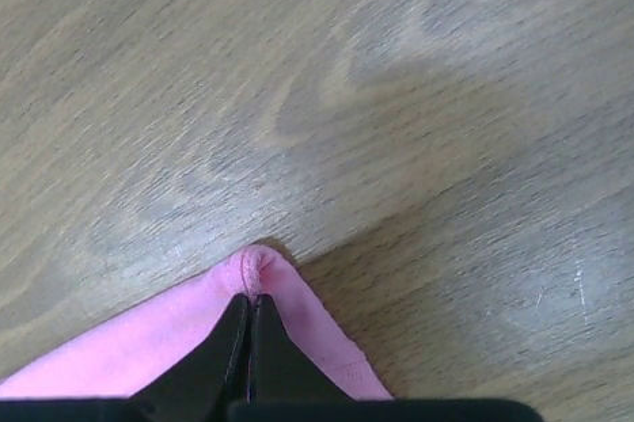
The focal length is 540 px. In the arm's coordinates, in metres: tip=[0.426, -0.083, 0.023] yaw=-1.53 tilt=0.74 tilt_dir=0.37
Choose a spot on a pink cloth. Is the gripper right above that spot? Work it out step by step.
Pink cloth: at (126, 352)
Going straight down, the gripper lands at: (261, 298)
Offset right in the image ≈ -0.045 m
Offset up in the image ≈ -0.020 m
Image right, in the arm's axes = (cos(yaw), sin(yaw)) = (cos(-1.53), sin(-1.53)) = (0.041, -0.999)
Image up, in the arm's axes = (-sin(yaw), cos(yaw)) = (0.999, 0.041)
Move = offset right × image right + offset up × image up = -0.045 × (0.041, -0.999) + (-0.020) × (0.999, 0.041) = (-0.022, 0.044) m
New position = tip + move = (0.426, -0.083) + (-0.022, 0.044) = (0.404, -0.039) m
Length of the move = √((-0.022)² + 0.044²) = 0.049 m
Lined up (within 0.02 m)? 0.049 ≥ 0.02, so no
